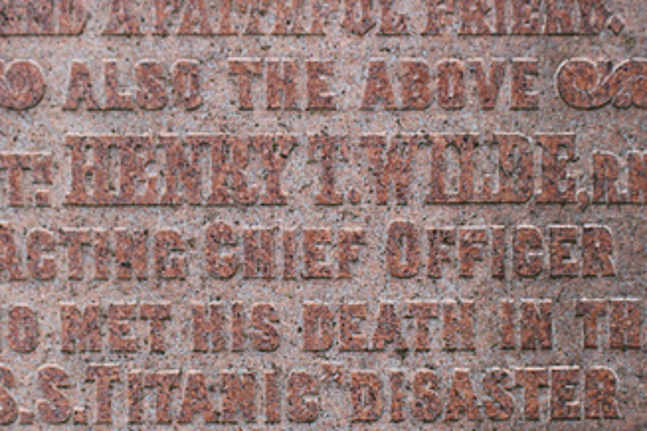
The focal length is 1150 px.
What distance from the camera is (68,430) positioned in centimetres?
247

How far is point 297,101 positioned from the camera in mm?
2503

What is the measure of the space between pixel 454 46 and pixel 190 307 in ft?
2.65

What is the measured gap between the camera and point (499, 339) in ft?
8.28

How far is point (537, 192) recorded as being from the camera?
2524mm

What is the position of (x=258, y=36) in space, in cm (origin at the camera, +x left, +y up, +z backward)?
(14, 39, -249)

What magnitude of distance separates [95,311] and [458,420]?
0.83 m

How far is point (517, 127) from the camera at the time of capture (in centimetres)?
252

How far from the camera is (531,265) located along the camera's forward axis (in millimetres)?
2523

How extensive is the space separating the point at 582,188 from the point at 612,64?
0.91ft

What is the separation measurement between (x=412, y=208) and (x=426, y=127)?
0.59ft

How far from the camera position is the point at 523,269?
2.52 m

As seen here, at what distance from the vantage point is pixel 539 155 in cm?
252

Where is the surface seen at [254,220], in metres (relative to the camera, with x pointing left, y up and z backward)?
(0.15, -0.01, -2.50)

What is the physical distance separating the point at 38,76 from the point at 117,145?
0.74ft

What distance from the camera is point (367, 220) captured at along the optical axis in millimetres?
2512

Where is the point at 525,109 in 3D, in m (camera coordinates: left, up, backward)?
(-0.44, 0.23, -2.52)

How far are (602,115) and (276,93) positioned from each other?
71cm
